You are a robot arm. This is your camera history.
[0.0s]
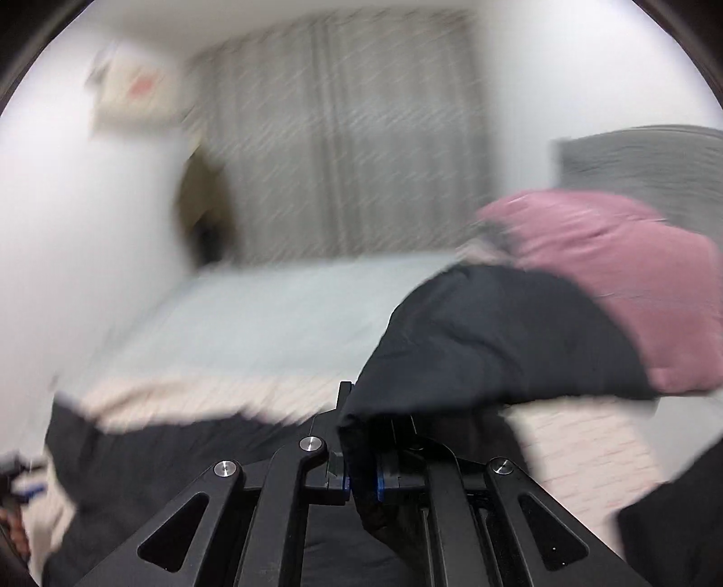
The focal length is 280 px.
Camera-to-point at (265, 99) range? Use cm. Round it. 179 centimeters
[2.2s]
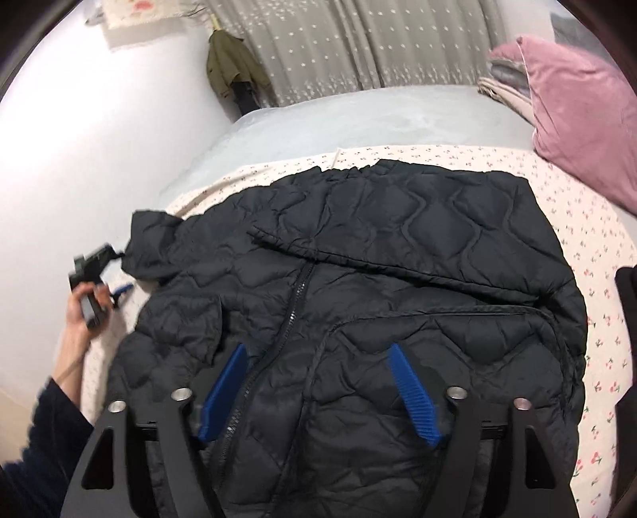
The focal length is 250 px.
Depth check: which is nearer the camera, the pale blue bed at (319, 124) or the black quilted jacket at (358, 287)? the black quilted jacket
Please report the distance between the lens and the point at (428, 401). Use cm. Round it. 7 centimeters
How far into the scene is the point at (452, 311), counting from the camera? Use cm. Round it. 17 centimeters
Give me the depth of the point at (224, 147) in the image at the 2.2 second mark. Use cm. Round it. 98 centimeters
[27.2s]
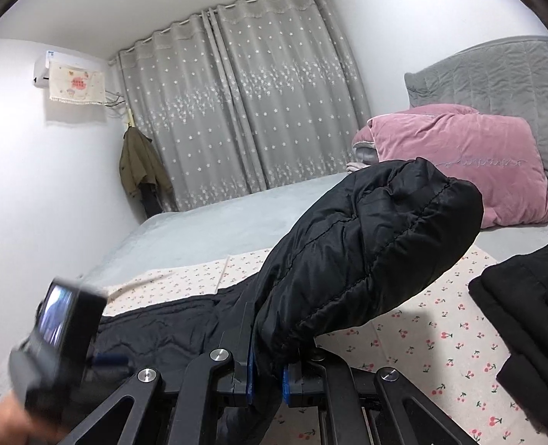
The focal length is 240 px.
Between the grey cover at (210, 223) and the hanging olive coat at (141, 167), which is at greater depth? the hanging olive coat
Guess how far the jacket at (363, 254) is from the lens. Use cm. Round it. 8 centimeters
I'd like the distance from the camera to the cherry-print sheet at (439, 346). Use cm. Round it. 22 centimeters
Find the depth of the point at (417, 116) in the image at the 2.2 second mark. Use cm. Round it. 61 centimeters
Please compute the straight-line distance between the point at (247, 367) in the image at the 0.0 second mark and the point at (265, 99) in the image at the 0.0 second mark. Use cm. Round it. 243 centimeters
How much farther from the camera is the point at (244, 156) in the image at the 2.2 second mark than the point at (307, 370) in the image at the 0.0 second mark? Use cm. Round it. 21 centimeters
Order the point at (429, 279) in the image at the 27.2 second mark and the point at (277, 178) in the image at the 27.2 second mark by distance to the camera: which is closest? the point at (429, 279) in the image at the 27.2 second mark
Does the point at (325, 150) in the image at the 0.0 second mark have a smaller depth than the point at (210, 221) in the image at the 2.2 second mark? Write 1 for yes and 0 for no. 0
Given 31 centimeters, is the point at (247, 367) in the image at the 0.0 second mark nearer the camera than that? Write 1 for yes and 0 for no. 0
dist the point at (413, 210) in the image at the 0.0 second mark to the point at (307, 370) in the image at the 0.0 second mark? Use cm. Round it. 204 centimeters
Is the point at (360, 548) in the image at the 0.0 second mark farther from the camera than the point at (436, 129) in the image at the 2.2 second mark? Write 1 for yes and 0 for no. 0
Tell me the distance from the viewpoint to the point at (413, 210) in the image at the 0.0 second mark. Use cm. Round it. 223 centimeters
